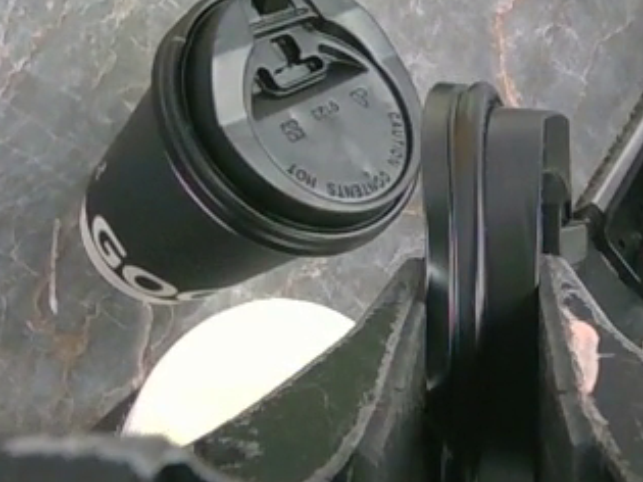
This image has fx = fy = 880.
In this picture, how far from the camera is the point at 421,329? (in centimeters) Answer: It's roughly 11.3 centimeters from the lens.
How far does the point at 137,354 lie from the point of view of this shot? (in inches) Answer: I'd say 13.5 inches.
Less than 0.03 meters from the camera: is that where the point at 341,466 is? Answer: No.
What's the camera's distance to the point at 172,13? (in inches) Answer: Close to 15.9 inches.
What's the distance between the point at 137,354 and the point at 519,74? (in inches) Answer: Straight line: 11.8 inches.
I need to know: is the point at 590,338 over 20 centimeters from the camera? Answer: No.
